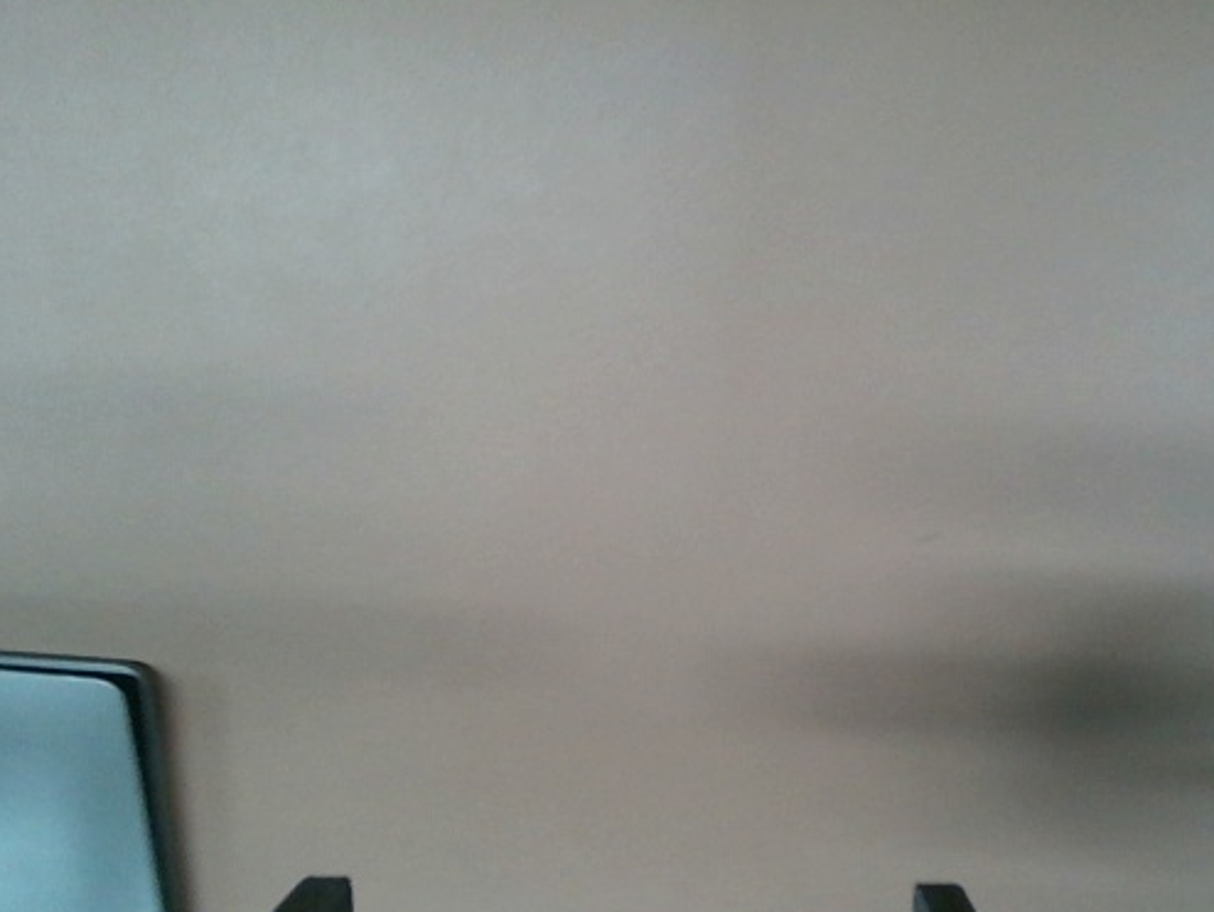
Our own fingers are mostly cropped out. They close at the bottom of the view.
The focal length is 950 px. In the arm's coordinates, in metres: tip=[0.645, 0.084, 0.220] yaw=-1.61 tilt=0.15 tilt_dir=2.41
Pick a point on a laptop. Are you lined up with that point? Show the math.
Laptop: pixel (35, 824)
Spot straight below the gripper: (725, 577)
Gap right in the image ≈ -0.316 m
Gap up in the image ≈ -0.118 m
Image right, in the arm's axes = (cos(yaw), sin(yaw)) = (cos(-1.61), sin(-1.61)) = (-0.039, -0.999)
Image up, in the arm's axes = (-sin(yaw), cos(yaw)) = (0.999, -0.039)
Move = gap right × image right + gap up × image up = -0.316 × (-0.039, -0.999) + (-0.118) × (0.999, -0.039) = (-0.106, 0.320) m
New position = tip + move = (0.645, 0.084) + (-0.106, 0.320) = (0.539, 0.404) m
Length of the move = √((-0.106)² + 0.320²) = 0.337 m
Lined up (within 0.02 m)? 0.337 ≥ 0.02, so no
